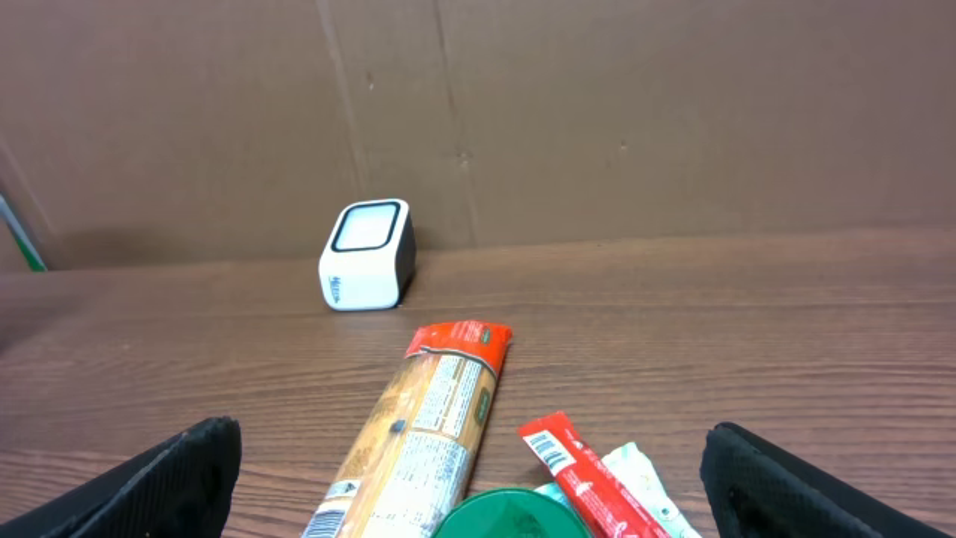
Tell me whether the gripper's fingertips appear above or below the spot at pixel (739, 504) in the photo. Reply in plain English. In the photo, the gripper's fingertips are above the spot at pixel (739, 504).
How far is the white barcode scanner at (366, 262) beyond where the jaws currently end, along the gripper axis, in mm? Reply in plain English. Looks like 400mm.
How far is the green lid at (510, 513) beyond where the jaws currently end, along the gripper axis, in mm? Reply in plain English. Looks like 63mm.
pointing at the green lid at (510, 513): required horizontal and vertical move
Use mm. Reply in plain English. I'd say 14mm right and 99mm down.
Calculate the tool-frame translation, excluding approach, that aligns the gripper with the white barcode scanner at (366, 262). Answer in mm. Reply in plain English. It's 117mm left and 140mm down in the gripper's frame.
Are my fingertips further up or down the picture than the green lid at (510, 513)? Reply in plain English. In the picture, the fingertips appear further up.
